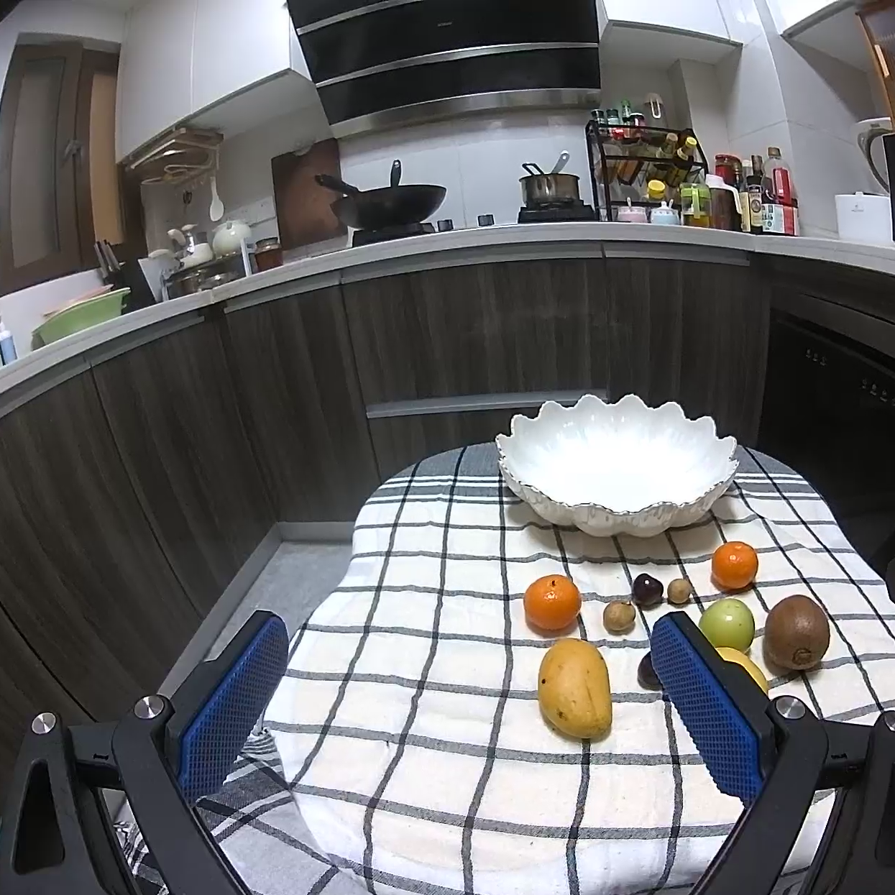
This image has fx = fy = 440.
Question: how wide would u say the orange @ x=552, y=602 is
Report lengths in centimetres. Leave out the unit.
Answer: 4.7

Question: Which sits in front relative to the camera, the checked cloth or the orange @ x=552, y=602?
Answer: checked cloth

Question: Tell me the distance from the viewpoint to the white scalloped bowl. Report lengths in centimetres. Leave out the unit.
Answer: 56.5

